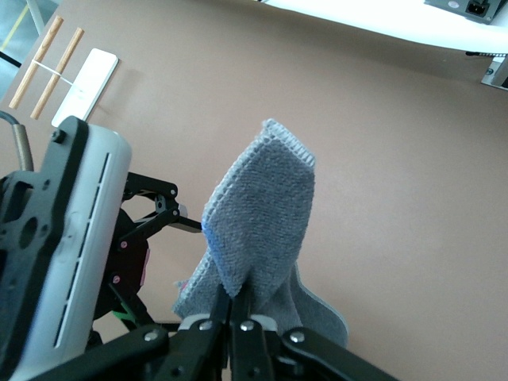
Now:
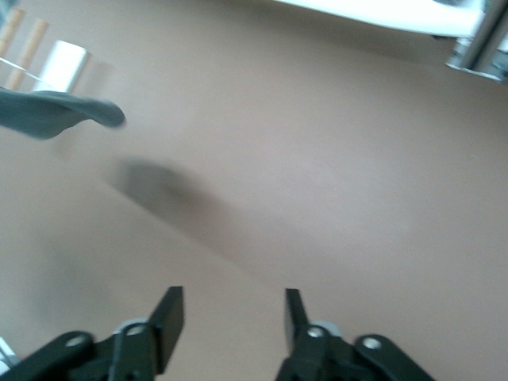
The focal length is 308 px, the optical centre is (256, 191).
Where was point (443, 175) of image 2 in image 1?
[475, 192]
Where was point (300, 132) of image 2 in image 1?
[328, 143]
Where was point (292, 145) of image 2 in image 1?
[320, 156]
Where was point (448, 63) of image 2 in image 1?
[482, 80]
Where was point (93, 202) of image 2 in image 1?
hidden
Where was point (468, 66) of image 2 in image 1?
[502, 83]
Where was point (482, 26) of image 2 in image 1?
out of view
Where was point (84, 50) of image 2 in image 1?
[116, 57]
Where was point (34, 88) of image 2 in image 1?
[66, 92]
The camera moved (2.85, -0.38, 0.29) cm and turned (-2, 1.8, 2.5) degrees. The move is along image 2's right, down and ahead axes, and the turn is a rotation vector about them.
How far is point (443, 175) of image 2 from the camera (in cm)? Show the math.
Match in image 1: (475, 192)
Lens distortion: small
Without the rotation = (475, 192) rotated by (2, -1.8, -2.5) degrees = (461, 172)
Parallax in x = 461 - 443 = 18 px
Pixels from centre = 461 - 256 = 205 px
Depth = (focal length · move right - pixels from centre · move ahead) / parallax = (308 · 2.85 - 205 · 0.29) / 18 = (877.8 - 59.45) / 18 = 818.35 / 18 = 45.5 cm
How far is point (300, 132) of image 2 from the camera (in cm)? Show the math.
Match in image 1: (328, 143)
Lens distortion: small
Without the rotation = (328, 143) rotated by (2, -1.8, -2.5) degrees = (316, 129)
Parallax in x = 316 - 300 = 16 px
Pixels from centre = 316 - 256 = 60 px
Depth = (focal length · move right - pixels from centre · move ahead) / parallax = (308 · 2.85 - 60 · 0.29) / 16 = (877.8 - 17.4) / 16 = 860.4 / 16 = 53.8 cm
